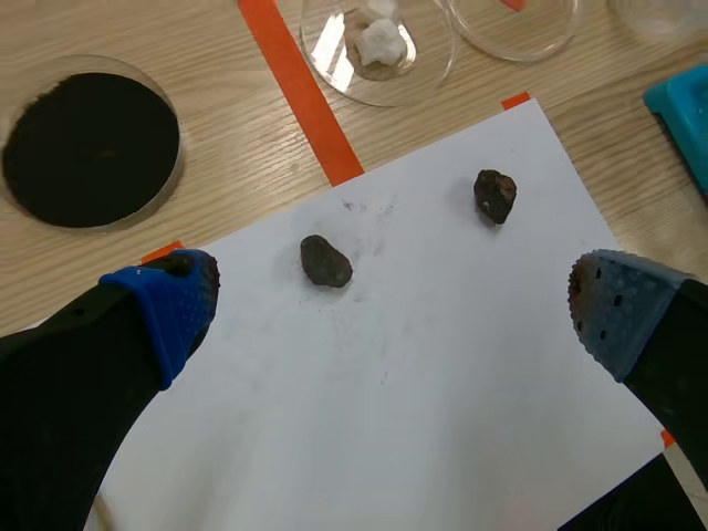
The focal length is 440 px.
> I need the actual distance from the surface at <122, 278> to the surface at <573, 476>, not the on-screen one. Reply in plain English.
The direct distance between the surface at <122, 278> and the surface at <573, 476> works out to 23.8 cm.
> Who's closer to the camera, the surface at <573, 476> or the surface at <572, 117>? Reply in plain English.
Checking the surface at <573, 476> against the surface at <572, 117>, the one with less depth is the surface at <573, 476>.
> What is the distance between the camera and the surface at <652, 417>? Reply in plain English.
From the viewpoint of this photo, the surface at <652, 417> is 23.9 cm away.
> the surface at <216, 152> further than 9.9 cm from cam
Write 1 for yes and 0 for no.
1
